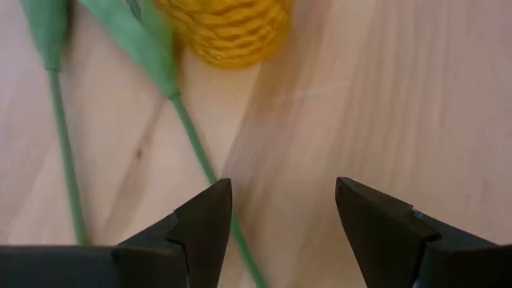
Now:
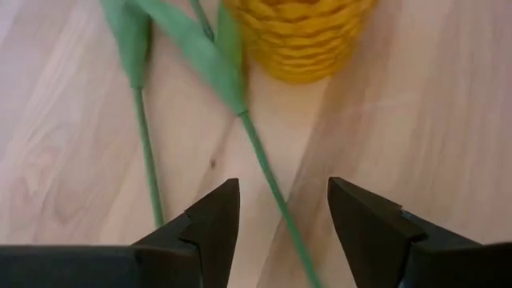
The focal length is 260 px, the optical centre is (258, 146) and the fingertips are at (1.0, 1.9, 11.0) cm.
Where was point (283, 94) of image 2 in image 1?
[215, 78]
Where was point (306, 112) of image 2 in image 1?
[237, 98]
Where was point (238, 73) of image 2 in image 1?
[169, 54]
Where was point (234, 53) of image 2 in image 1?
[164, 32]
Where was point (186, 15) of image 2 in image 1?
out of view
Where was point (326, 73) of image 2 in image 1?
[257, 59]
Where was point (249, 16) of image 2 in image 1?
out of view
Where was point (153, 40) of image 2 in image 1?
[73, 19]
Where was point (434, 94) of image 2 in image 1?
[362, 83]
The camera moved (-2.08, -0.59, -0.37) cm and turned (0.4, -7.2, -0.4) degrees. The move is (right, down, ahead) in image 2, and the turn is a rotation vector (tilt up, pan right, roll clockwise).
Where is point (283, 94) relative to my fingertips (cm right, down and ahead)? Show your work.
In image 1: (215, 78)
Lens distortion: small
Without the rotation = (215, 78) rotated by (-0.4, 7.2, 0.4) degrees = (249, 81)
Shift in x = 249 - 283 = -34 px
Pixels from centre = 249 - 258 = -9 px
Depth = (focal length * move right - pixels from centre * move ahead) / shift = (260 * (-2.08) - (-9) * (-0.37)) / (-34) = (-540.8 - 3.33) / (-34) = -544.13 / (-34) = 16.0 cm
Right of the camera = (x - centre x) * depth / focal length = (283 - 258) * 16.0 / 260 = 1.5 cm
Down from the camera = (y - centre y) * depth / focal length = (94 - 146) * 16.0 / 260 = -3.2 cm
Offset = (right, down, depth) - fingertips = (1.5, -3.2, 16.0) - (1.0, 1.9, 11.0) = (0.5, -5.1, 5.0) cm
Would closing now pinch that exact spot? no
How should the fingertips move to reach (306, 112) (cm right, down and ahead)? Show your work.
In image 1: (237, 98)
Lens distortion: small
Without the rotation = (237, 98) rotated by (-0.4, 7.2, 0.4) degrees = (270, 100)
Shift in x = 270 - 306 = -36 px
Pixels from centre = 270 - 258 = 12 px
Depth = (focal length * move right - pixels from centre * move ahead) / shift = (260 * (-2.08) - 12 * (-0.37)) / (-36) = (-540.8 - (-4.44)) / (-36) = -536.36 / (-36) = 14.9 cm
Right of the camera = (x - centre x) * depth / focal length = (306 - 258) * 14.9 / 260 = 2.8 cm
Down from the camera = (y - centre y) * depth / focal length = (112 - 146) * 14.9 / 260 = -1.9 cm
Offset = (right, down, depth) - fingertips = (2.8, -1.9, 14.9) - (1.0, 1.9, 11.0) = (1.8, -3.8, 3.9) cm
Would closing now pinch that exact spot? no
